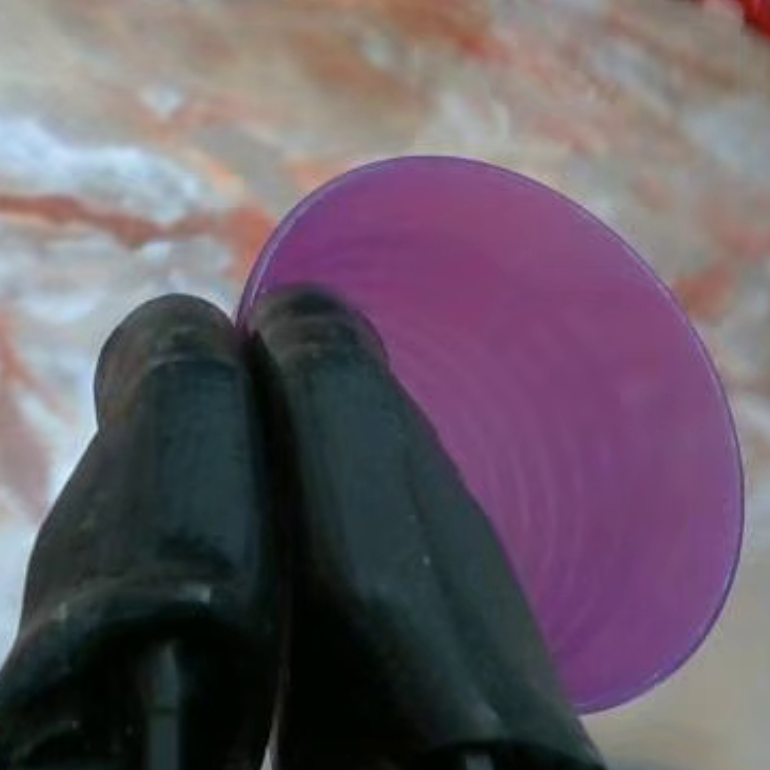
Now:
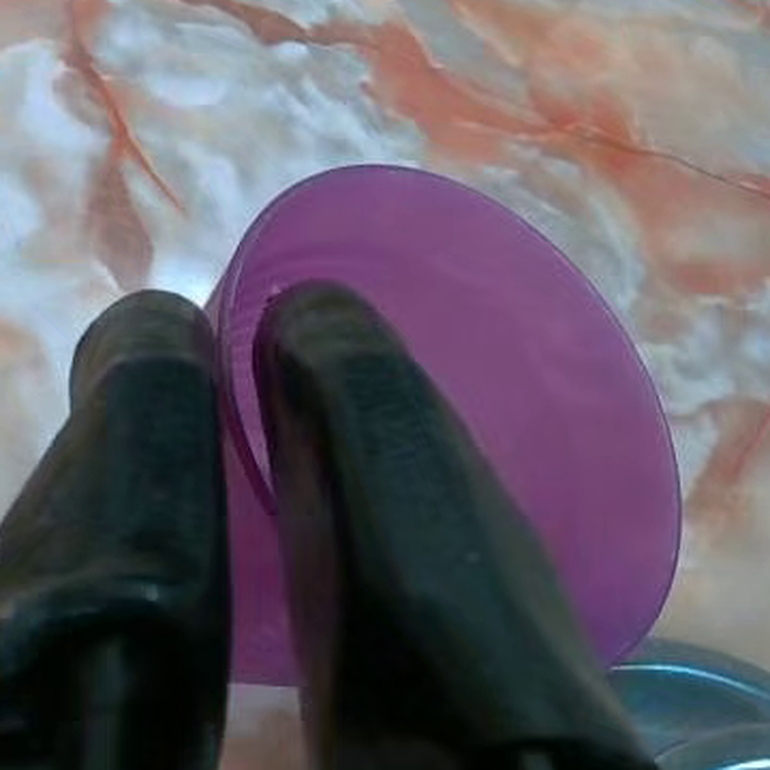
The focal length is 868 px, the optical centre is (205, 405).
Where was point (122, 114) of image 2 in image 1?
[7, 339]
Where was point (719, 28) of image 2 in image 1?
[537, 158]
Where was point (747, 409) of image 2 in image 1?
hidden
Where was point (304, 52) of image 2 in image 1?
[167, 248]
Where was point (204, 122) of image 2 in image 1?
[83, 333]
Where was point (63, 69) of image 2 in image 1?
out of view
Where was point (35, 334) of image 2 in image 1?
out of view
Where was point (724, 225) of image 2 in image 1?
hidden
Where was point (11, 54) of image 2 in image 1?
out of view
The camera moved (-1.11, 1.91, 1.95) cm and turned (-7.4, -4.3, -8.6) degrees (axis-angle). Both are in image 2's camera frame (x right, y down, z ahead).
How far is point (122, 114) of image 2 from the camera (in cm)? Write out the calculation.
In image 1: (7, 339)
Lens distortion: small
Without the rotation = (7, 339) rotated by (7.4, 4.3, 8.6) degrees = (92, 202)
Shift in y = 202 − 114 = 88 px
Pixels from centre = 202 − 405 = -203 px
Depth = (focal length × move down − pixels from centre × move ahead) ÷ shift = (868 × 1.91 − (-203) × 1.95) ÷ 88 = (1657.88 − (-395.85)) ÷ 88 = 2053.73 ÷ 88 = 23.3 cm
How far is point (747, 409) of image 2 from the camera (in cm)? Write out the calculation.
In image 1: hidden, so can't triangulate
Depth ≈ 28.0 cm
